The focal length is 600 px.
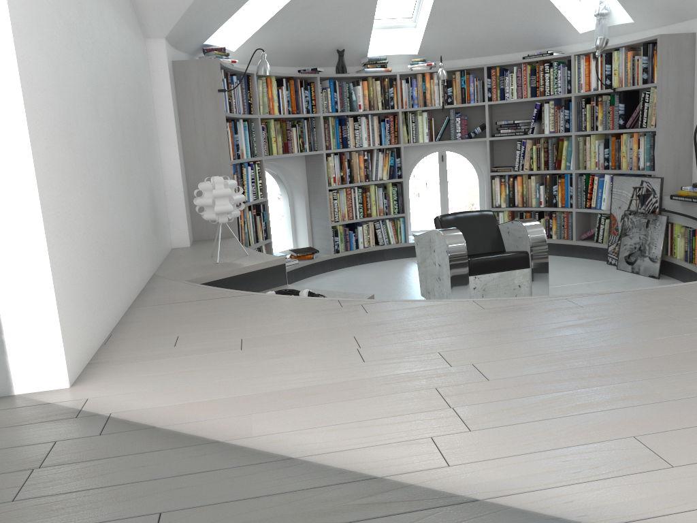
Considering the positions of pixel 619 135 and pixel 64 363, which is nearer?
pixel 64 363

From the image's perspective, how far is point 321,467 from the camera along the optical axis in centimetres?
132

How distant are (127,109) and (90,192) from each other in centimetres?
108

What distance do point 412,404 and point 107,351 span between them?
4.02ft

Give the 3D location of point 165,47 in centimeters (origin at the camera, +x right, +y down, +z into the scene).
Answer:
(-127, -137, 421)

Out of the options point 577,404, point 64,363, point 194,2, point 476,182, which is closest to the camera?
point 577,404

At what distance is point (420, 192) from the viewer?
3213cm

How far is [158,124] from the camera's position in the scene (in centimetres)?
428

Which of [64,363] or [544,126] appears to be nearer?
[64,363]

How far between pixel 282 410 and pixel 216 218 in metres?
2.27

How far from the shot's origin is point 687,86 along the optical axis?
5186 mm

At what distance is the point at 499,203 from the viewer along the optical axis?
21.8 ft

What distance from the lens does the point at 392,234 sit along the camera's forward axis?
22.4ft

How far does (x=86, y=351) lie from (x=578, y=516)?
167 centimetres

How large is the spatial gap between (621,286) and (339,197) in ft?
9.56

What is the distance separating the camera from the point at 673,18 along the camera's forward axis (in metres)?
5.27

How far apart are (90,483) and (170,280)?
207 cm

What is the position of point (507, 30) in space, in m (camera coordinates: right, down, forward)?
(1.66, -2.22, 6.29)

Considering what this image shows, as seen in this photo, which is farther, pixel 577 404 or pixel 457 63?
pixel 457 63

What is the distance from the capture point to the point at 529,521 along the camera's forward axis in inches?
42.7

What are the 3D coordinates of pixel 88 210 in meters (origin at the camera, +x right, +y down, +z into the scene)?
(-0.99, -0.12, 2.30)

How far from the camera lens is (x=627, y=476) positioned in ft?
3.94

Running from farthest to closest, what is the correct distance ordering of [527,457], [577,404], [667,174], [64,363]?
[667,174] → [64,363] → [577,404] → [527,457]
